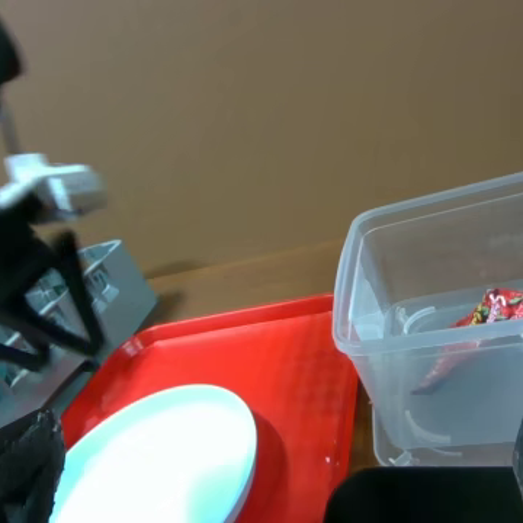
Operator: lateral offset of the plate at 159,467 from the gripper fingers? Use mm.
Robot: Estimate: 101 millimeters left.
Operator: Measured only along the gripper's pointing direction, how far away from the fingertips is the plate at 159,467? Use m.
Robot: That'd be 0.190 meters.
